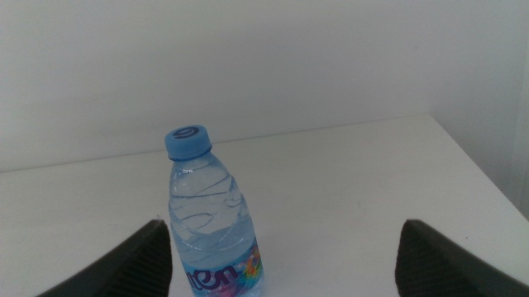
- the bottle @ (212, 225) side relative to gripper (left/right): Left
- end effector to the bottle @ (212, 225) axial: 14 cm
